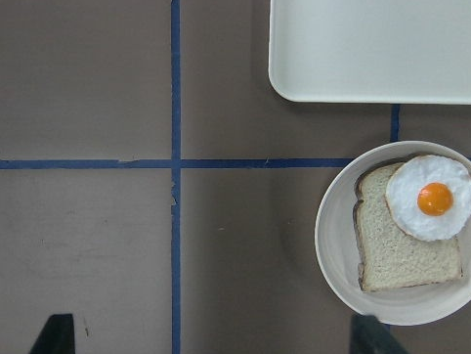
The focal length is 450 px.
* **the plate near <337, 259> from gripper fingertips:** 38 cm
